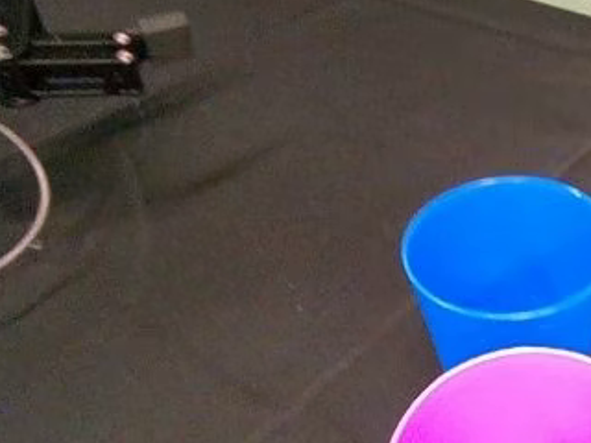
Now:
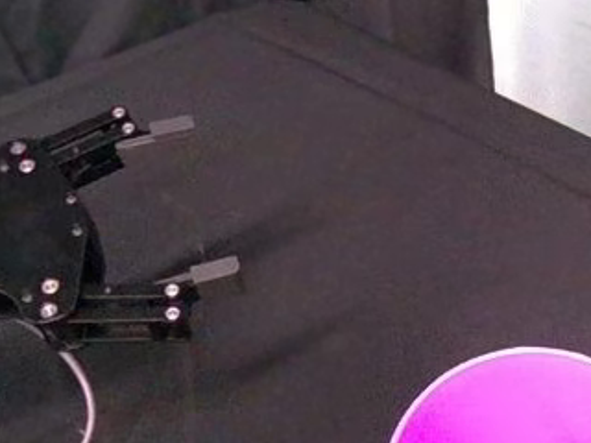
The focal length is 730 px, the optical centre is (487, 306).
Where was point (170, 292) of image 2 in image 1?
[120, 39]
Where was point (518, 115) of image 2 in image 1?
out of view
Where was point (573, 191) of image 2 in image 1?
[493, 30]
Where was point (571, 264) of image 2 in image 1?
[497, 82]
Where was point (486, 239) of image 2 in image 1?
[415, 71]
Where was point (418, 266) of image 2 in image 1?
[351, 96]
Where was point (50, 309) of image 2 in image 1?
out of view
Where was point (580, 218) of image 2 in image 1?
[502, 49]
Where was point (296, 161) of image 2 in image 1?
[222, 30]
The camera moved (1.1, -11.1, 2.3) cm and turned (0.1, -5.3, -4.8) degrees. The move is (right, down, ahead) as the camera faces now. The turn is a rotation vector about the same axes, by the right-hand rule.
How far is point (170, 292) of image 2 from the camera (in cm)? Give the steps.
Match in image 1: (120, 39)
Lens distortion: small
Without the rotation = (120, 39) rotated by (-0.1, 5.3, 4.8) degrees = (223, 25)
Disparity in y = 25 - 292 = -267 px
Pixels from centre = 25 - 306 = -281 px
Depth = (focal length · move down - pixels from centre · move ahead) / disparity = (730 · (-11.1) - (-281) · 2.3) / (-267) = (-8103 - (-646.3)) / (-267) = -7456.7 / (-267) = 27.9 cm
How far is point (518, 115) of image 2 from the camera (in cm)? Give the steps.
Match in image 1: out of view, so can't triangulate
Estimated depth ≈ 54.3 cm
